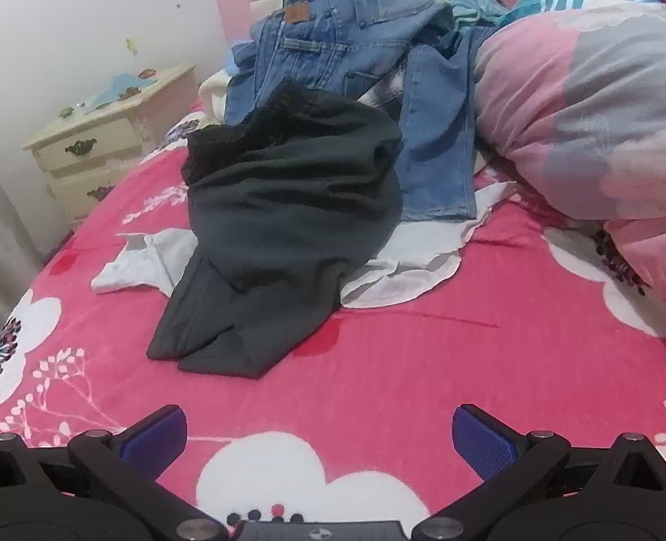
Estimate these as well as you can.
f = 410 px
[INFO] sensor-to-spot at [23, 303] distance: 50 centimeters
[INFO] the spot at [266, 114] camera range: 45 centimeters
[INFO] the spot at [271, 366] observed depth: 36 centimeters
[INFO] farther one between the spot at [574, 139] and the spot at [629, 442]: the spot at [574, 139]
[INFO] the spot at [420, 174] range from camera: 48 centimeters
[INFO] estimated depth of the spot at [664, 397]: 26 centimeters
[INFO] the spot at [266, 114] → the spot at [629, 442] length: 46 centimeters
